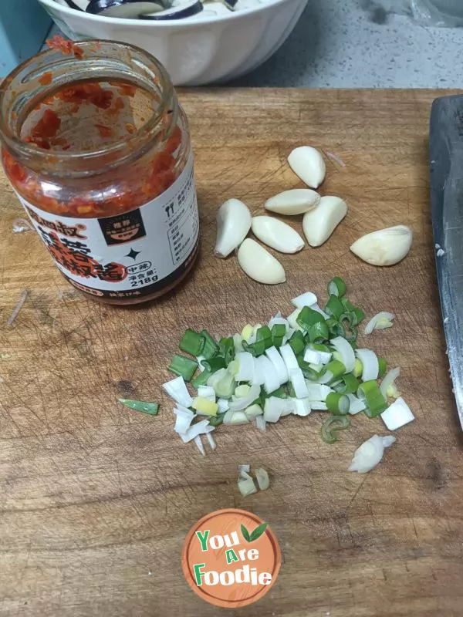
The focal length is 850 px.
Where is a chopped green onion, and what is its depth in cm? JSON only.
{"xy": [141, 406], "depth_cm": 33.8}
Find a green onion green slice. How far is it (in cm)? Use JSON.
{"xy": [372, 398], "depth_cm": 33.5}
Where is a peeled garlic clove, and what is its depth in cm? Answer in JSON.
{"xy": [384, 245], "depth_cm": 36.5}
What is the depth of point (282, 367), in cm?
33.9
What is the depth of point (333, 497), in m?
0.322
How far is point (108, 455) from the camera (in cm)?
32.9
